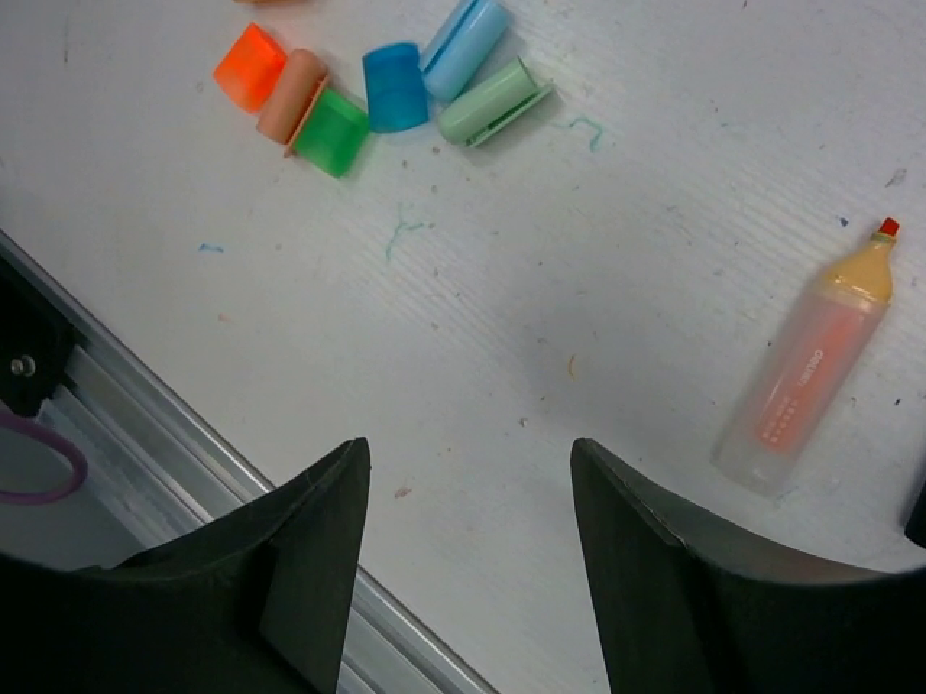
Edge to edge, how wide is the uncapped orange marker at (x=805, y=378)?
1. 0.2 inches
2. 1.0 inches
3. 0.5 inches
2
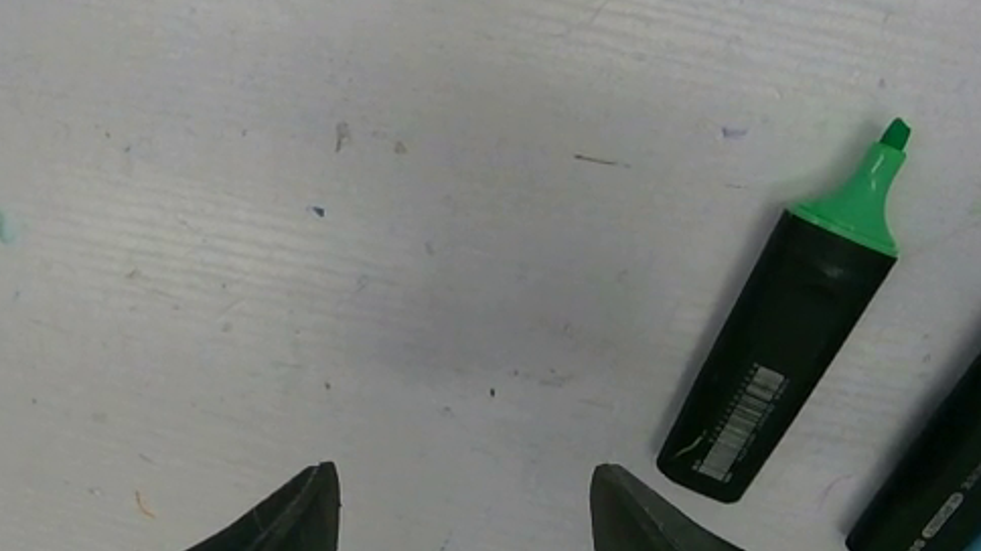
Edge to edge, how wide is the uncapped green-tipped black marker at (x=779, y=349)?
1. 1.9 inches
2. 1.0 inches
2
